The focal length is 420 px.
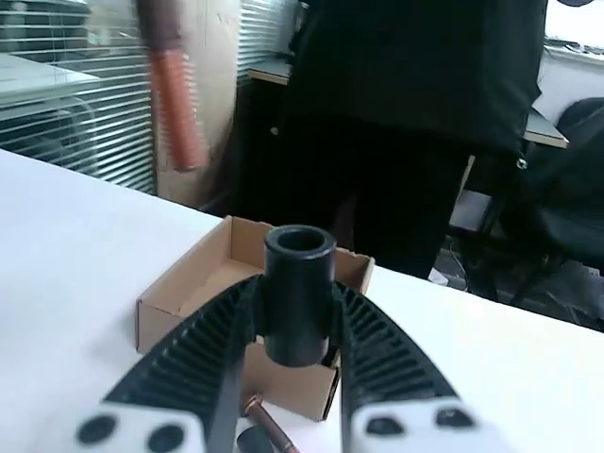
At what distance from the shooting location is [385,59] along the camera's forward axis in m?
0.71

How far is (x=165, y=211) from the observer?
52.5 cm

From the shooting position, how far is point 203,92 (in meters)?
1.30

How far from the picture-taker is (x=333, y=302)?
13.2 cm

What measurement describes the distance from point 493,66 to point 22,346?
2.393 feet

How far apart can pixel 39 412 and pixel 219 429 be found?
0.841ft

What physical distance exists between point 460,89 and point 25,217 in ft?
2.13

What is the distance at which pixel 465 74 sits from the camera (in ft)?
2.30

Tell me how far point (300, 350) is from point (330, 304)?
0.02 meters

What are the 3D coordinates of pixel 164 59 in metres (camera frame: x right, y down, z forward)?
(-0.032, -0.037, 0.094)

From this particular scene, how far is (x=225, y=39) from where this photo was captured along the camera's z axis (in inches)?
52.18

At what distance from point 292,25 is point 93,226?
163.2cm

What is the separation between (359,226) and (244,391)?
0.65 meters

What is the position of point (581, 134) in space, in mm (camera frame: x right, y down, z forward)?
(998, -339, 1569)

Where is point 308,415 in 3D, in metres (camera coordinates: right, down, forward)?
(-0.002, 0.134, 0.303)

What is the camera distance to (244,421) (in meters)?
0.29

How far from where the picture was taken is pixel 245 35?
4.905 feet

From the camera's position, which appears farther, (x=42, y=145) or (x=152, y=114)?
(x=152, y=114)

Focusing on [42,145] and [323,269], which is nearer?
[323,269]

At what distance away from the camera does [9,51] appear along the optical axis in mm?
792

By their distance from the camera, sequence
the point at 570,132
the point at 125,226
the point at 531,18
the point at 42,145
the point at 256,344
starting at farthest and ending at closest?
the point at 570,132, the point at 42,145, the point at 531,18, the point at 125,226, the point at 256,344

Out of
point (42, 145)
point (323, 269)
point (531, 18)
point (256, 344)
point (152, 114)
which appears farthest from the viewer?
point (152, 114)

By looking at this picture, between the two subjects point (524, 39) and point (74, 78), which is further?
point (74, 78)
